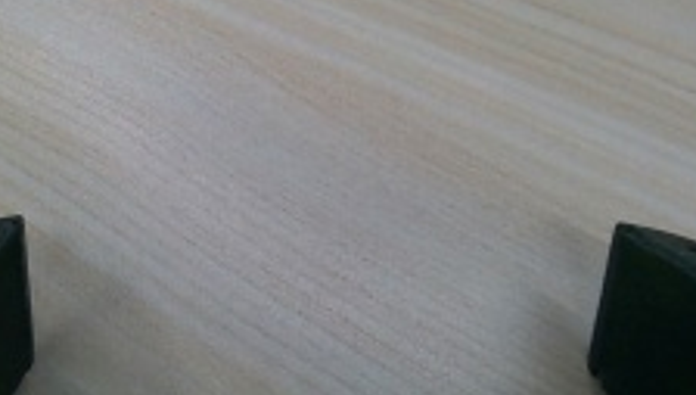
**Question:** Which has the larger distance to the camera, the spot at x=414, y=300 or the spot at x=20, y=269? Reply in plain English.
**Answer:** Looks like the spot at x=414, y=300.

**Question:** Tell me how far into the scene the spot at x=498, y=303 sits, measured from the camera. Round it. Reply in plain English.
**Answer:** Depth: 0.11 meters.

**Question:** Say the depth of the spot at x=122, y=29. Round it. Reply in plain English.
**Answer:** Maybe 0.13 meters.

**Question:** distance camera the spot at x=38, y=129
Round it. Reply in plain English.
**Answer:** It's roughly 0.11 meters from the lens.

